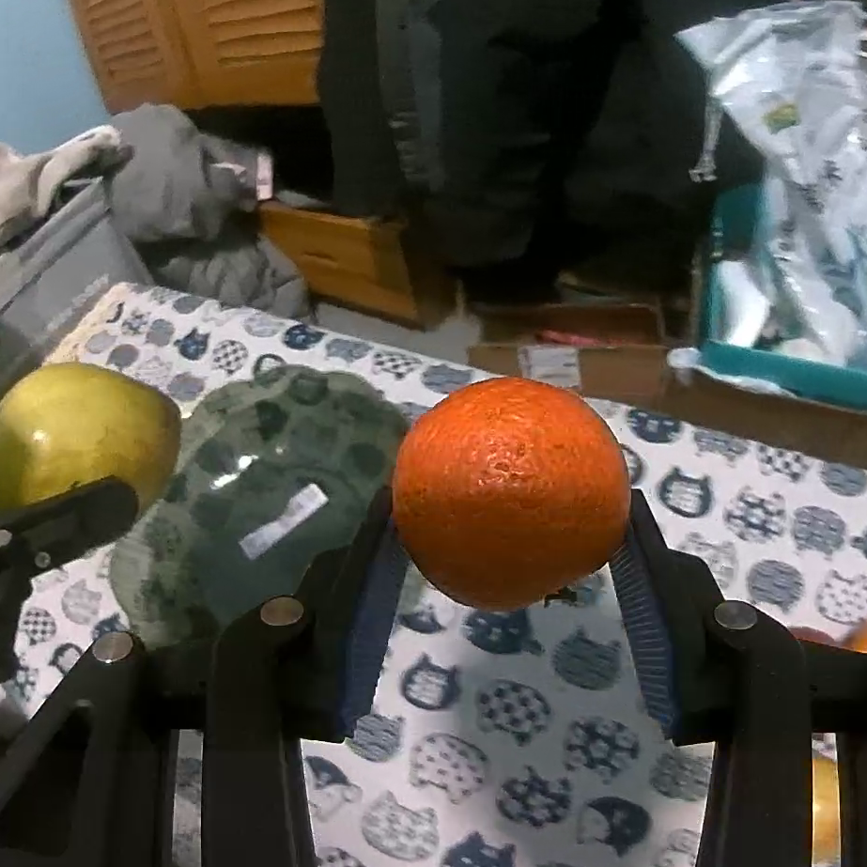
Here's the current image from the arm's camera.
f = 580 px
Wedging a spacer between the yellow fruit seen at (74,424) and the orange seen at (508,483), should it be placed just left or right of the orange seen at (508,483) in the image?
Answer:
Left
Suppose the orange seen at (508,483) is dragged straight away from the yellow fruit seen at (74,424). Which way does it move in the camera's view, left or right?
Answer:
Right
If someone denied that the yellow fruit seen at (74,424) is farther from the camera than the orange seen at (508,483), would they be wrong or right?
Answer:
Wrong
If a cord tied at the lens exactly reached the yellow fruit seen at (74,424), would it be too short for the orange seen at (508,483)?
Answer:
No
